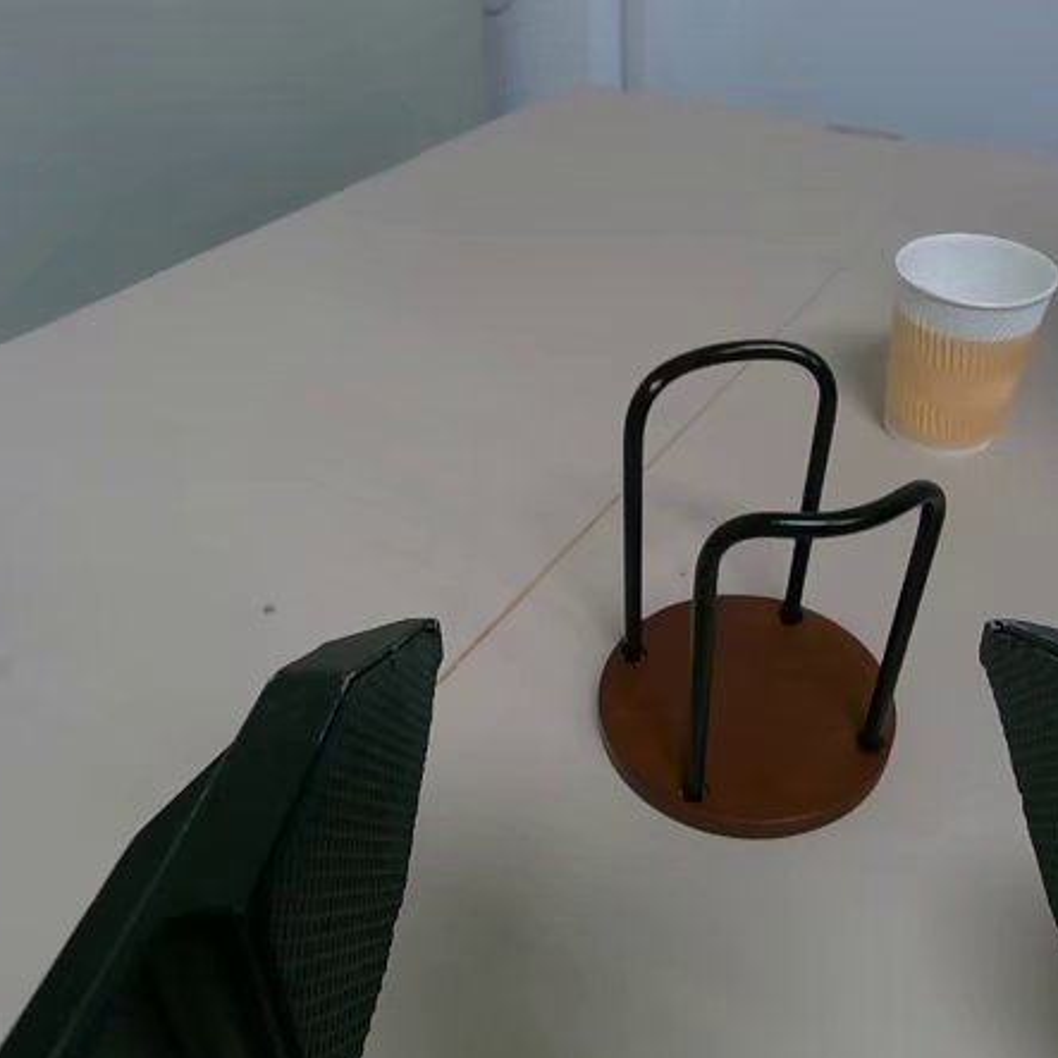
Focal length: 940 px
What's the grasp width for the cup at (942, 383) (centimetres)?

5.9 centimetres

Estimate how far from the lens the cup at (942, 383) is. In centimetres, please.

41.4 centimetres

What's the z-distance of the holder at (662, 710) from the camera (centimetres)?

31.5 centimetres

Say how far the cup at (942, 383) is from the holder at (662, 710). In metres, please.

0.208 metres

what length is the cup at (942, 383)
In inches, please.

3.8 inches

